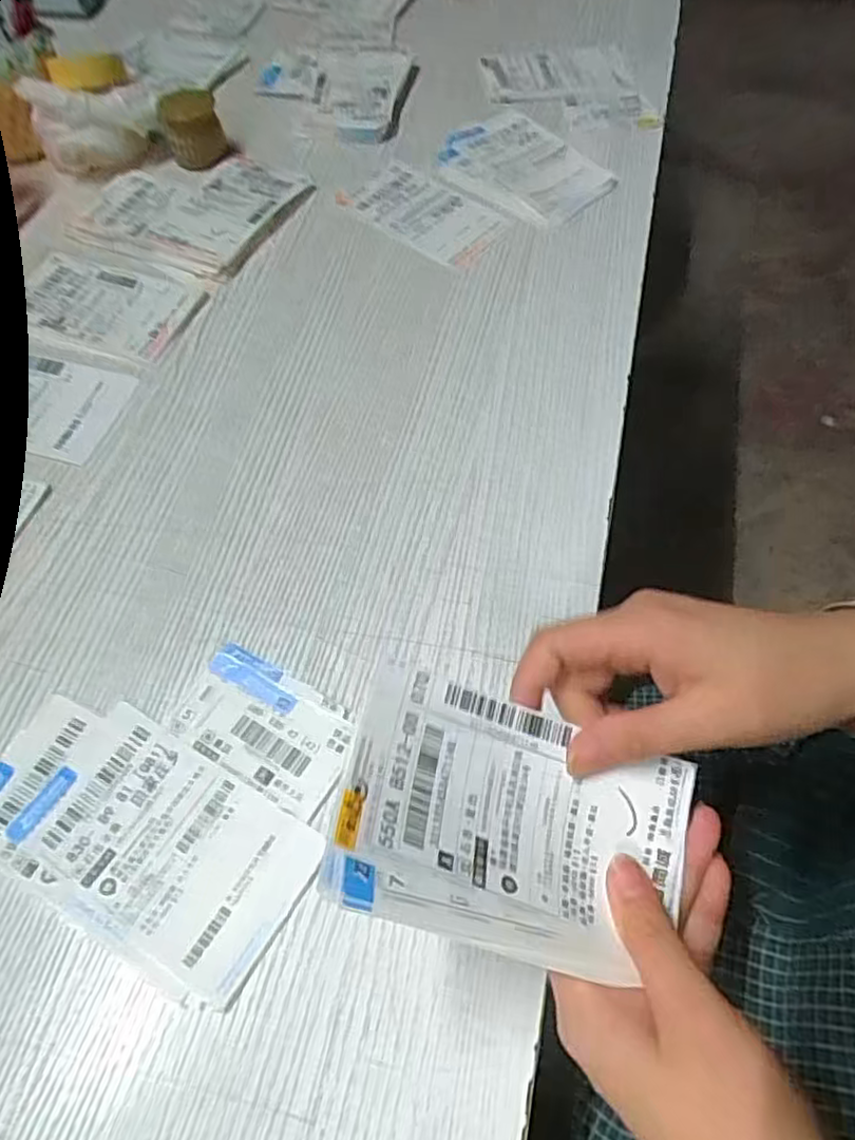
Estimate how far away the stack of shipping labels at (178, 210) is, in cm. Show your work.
Edges: (73, 235), (313, 187)
True size ≈ 19.2 cm
Apparent size = √((313 − 73)² + (235 − 187)²) = 245 px
Focal length ≈ 700 px
Depth = focal length × true size / apparent size = 700 × 19.2 / 245 = 54.9 cm
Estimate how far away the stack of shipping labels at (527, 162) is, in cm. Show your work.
Edges: (455, 129), (588, 206)
True size ≈ 12.6 cm
Apparent size = √((588 − 455)² + (206 − 129)²) = 154 px
Depth = focal length × true size / apparent size = 700 × 12.6 / 154 = 57.3 cm
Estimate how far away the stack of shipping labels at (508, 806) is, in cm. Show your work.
Edges: (342, 777), (683, 885)
True size ≈ 12.6 cm
Apparent size = √((683 − 342)² + (885 − 777)²) = 358 px
Depth = focal length × true size / apparent size = 700 × 12.6 / 358 = 24.6 cm
